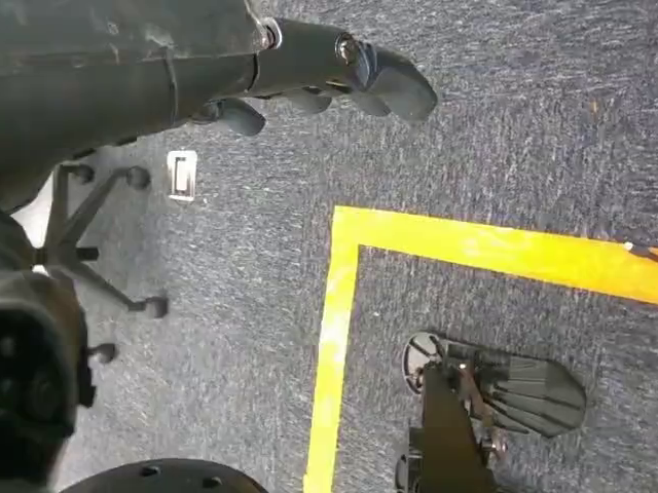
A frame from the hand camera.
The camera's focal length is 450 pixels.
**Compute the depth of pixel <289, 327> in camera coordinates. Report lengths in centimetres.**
84.8 cm or so.

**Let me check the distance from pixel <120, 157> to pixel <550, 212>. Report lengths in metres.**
Estimated: 1.151 m.

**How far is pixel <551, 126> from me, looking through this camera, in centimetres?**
The camera is 53.7 cm from pixel <551, 126>.

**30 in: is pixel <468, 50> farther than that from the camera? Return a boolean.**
False

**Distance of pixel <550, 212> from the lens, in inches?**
Roughly 21.3 in.

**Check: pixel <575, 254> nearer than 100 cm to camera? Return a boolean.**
True

